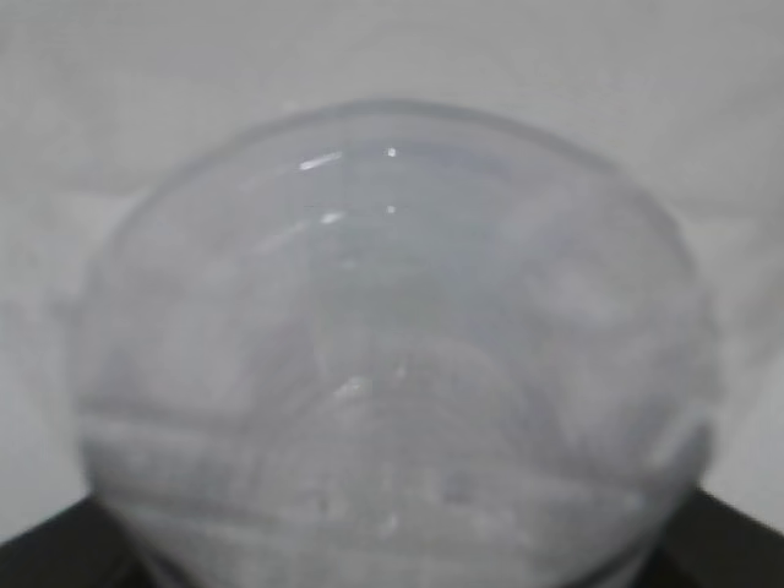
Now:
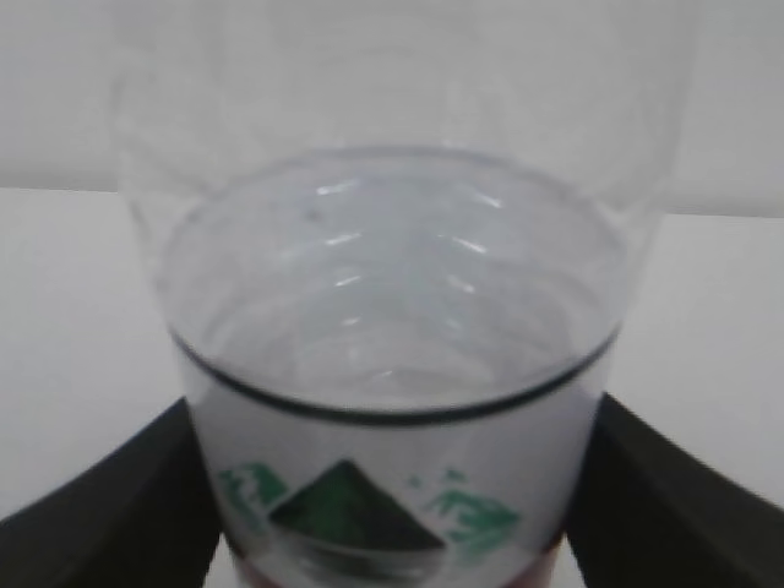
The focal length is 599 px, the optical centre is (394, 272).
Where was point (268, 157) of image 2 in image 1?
[187, 159]
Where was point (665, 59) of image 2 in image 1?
[593, 66]
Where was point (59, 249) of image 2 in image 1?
out of view
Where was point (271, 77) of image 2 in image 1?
[185, 76]
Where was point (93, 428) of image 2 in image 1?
out of view
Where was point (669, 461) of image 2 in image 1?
on the gripper
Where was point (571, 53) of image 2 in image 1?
[500, 58]
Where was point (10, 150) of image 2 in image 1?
out of view
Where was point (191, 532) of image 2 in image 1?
on the gripper
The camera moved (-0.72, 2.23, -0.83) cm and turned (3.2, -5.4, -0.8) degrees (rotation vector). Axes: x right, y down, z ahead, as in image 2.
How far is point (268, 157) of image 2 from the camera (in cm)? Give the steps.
Match in image 1: (187, 159)
Lens distortion: small
Corrected for the turn = (187, 159) rotated by (-3.2, 5.4, 0.8) degrees = (251, 194)
Parallax in y = 194 - 157 = 37 px
Pixels from centre = 194 - 272 = -78 px
Depth = (focal length * move down - pixels from centre * move ahead) / parallax = (599 * 2.23 - (-78) * (-0.83)) / 37 = (1335.77 - 64.74) / 37 = 1271.03 / 37 = 34.4 cm
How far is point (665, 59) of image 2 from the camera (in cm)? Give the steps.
Match in image 1: (593, 66)
Lens distortion: small
Corrected for the turn = (593, 66) rotated by (-3.2, 5.4, 0.8) degrees = (656, 99)
Parallax in y = 99 - 59 = 40 px
Pixels from centre = 99 - 272 = -173 px
Depth = (focal length * move down - pixels from centre * move ahead) / parallax = (599 * 2.23 - (-173) * (-0.83)) / 40 = (1335.77 - 143.59) / 40 = 1192.18 / 40 = 29.8 cm
